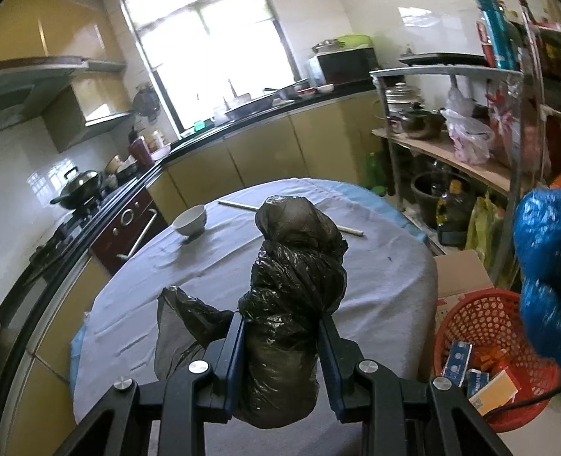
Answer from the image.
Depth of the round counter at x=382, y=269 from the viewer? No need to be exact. 377mm
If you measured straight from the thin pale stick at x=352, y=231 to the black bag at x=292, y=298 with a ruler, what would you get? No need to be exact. 398mm
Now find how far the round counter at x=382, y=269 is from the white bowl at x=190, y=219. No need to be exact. 564mm
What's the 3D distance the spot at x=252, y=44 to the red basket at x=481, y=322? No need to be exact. 2270mm
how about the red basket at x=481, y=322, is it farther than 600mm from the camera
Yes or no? no
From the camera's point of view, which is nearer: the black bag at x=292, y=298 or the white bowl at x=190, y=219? the black bag
